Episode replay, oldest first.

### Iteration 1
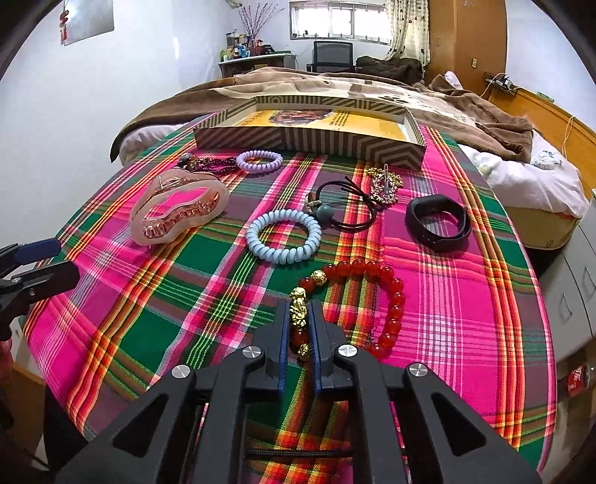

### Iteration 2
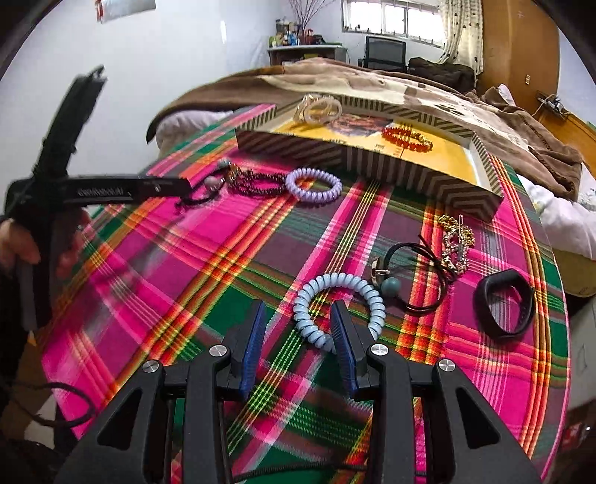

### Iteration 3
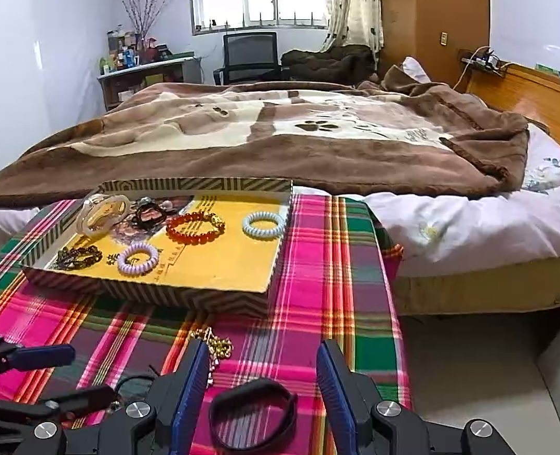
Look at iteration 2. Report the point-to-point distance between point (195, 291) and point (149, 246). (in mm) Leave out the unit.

79

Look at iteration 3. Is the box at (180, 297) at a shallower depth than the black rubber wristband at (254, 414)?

no

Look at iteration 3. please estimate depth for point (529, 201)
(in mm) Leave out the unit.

617

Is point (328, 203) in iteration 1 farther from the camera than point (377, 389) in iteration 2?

yes

